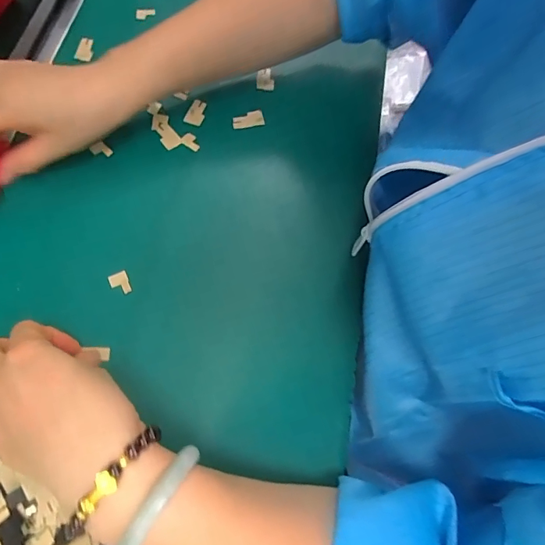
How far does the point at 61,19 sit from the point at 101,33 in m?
0.04

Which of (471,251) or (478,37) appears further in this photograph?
(478,37)

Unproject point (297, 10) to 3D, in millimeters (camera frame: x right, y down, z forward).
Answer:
(17, -200, 357)

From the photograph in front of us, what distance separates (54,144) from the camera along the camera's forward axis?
1.033ft

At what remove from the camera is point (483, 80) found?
297 mm

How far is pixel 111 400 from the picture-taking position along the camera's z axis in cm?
20.5

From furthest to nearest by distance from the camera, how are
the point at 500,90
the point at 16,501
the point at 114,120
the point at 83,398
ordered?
1. the point at 114,120
2. the point at 500,90
3. the point at 16,501
4. the point at 83,398

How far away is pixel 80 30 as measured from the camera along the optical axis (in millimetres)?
417

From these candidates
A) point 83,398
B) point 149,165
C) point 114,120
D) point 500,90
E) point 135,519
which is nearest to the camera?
point 135,519

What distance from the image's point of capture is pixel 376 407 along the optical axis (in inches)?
12.79

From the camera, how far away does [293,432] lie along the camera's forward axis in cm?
28.6

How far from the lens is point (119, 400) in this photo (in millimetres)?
208

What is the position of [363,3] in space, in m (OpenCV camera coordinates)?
(0.063, -0.193, 0.343)

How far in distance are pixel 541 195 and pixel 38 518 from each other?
1.012 ft

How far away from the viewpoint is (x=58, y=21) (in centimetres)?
41.7

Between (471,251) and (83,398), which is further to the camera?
(471,251)

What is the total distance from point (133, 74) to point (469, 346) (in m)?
0.29

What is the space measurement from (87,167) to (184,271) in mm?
117

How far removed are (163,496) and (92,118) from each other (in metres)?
0.27

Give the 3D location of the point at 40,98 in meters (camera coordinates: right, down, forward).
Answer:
(-0.166, -0.124, 0.303)

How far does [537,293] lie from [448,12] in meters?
0.21

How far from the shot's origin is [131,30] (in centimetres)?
43.3
